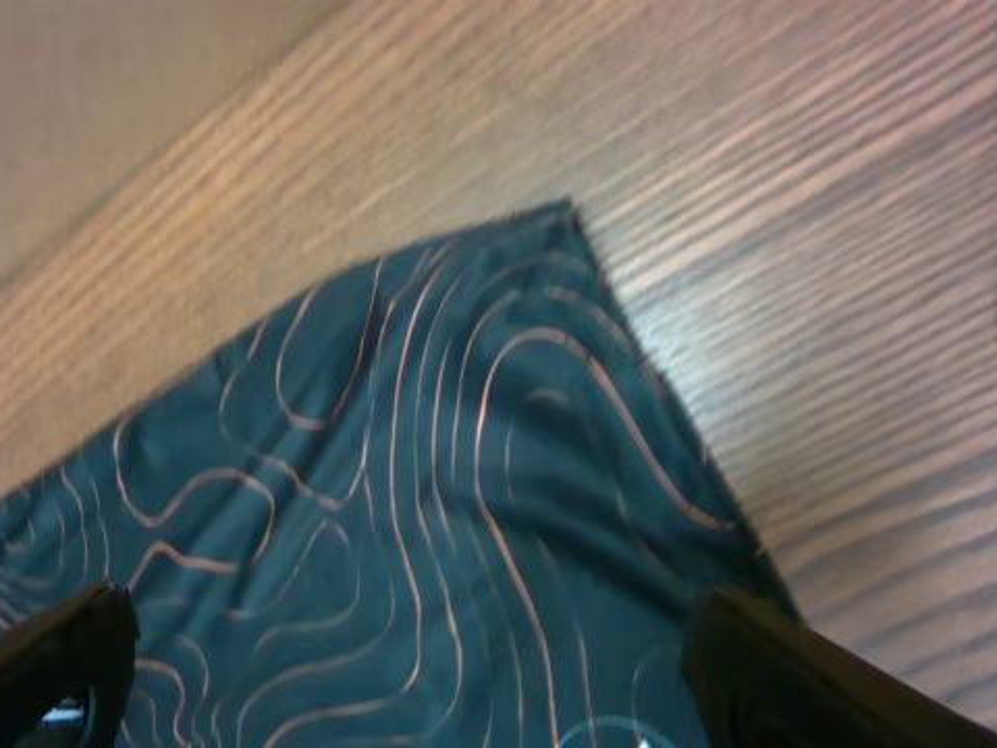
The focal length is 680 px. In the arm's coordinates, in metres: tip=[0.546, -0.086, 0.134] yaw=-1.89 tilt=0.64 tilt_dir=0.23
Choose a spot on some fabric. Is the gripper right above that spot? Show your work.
Fabric: pixel (408, 518)
Going straight down, the gripper lands at: (561, 521)
Error right in the image ≈ -0.054 m
Error up in the image ≈ -0.001 m
Image right, in the arm's axes = (cos(yaw), sin(yaw)) = (cos(-1.89), sin(-1.89)) = (-0.314, -0.949)
Image up, in the arm's axes = (-sin(yaw), cos(yaw)) = (0.949, -0.314)
Move = error right × image right + error up × image up = -0.054 × (-0.314, -0.949) + (-0.001) × (0.949, -0.314) = (0.016, 0.052) m
Goal = tip + move = (0.546, -0.086) + (0.016, 0.052) = (0.562, -0.034) m
Length of the move = √(0.016² + 0.052²) = 0.054 m
Lined up (within 0.02 m)? 0.054 ≥ 0.02, so no
